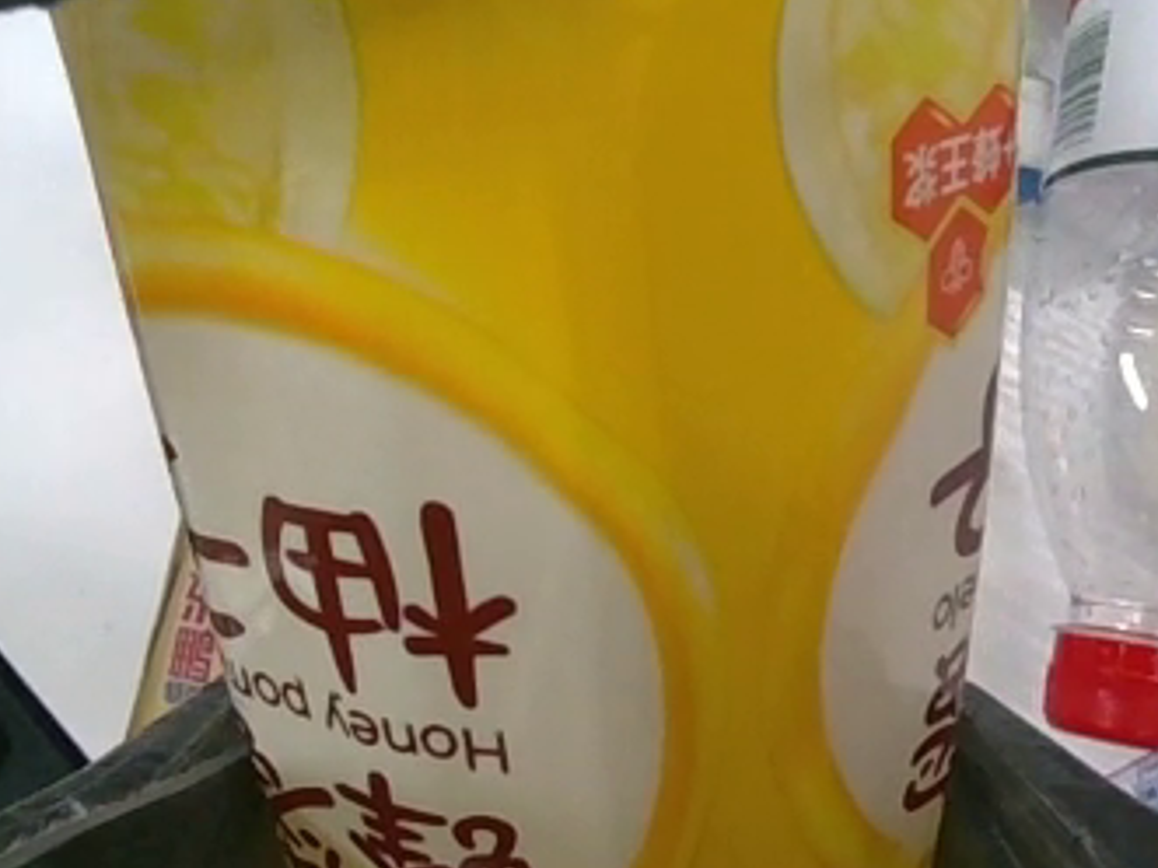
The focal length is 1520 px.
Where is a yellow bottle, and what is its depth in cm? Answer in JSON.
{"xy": [554, 173], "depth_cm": 8.2}
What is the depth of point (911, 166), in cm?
8.8
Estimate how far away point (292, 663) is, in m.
0.10
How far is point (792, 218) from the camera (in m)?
0.09
